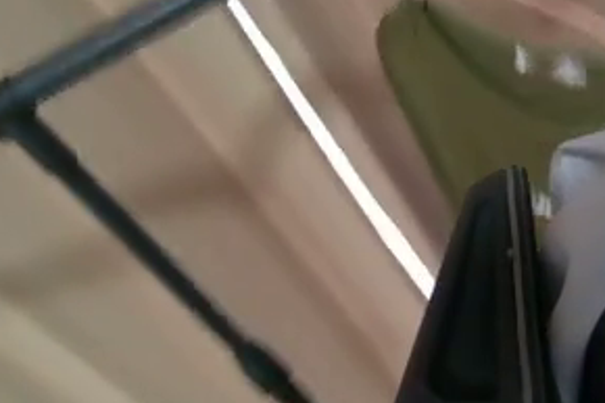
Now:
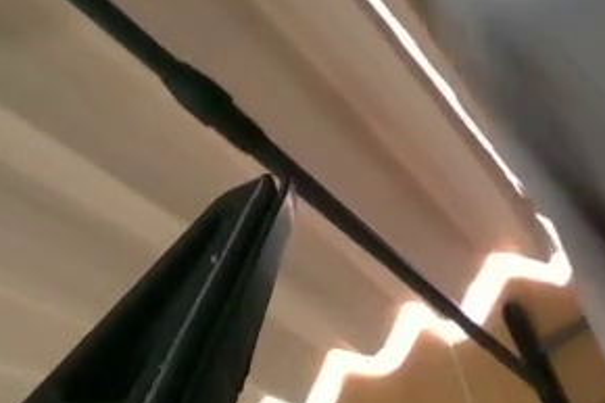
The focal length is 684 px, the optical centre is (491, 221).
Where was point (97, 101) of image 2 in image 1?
[145, 337]
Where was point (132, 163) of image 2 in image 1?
[163, 393]
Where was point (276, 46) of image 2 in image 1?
[317, 294]
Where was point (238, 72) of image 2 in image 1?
[279, 315]
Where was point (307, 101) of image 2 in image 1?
[337, 341]
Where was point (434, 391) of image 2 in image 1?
out of view
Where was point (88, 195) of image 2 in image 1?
out of view
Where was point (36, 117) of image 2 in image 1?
[85, 350]
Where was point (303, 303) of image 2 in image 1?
out of view
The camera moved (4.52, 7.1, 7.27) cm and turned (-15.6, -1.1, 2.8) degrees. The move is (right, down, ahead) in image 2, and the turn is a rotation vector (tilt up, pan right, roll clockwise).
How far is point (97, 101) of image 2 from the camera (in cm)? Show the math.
In image 1: (145, 337)
Lens distortion: small
With the camera's turn undone = (145, 337) rotated by (15.6, 1.1, -2.8) degrees = (167, 165)
Parallax in x = 167 − 97 = 70 px
Pixels from centre = 167 − 491 = -324 px
Depth = (focal length × move right − pixels from centre × move ahead) / parallax = (684 × 4.52 − (-324) × 7.27) / 70 = (3091.68 − (-2355.48)) / 70 = 5447.16 / 70 = 77.8 cm
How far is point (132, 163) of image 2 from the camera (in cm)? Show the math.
In image 1: (163, 393)
Lens distortion: small
With the camera's turn undone = (163, 393) rotated by (15.6, 1.1, -2.8) degrees = (193, 217)
Parallax in x = 193 − 132 = 61 px
Pixels from centre = 193 − 491 = -298 px
Depth = (focal length × move right − pixels from centre × move ahead) / parallax = (684 × 4.52 − (-298) × 7.27) / 61 = (3091.68 − (-2166.46)) / 61 = 5258.14 / 61 = 86.2 cm
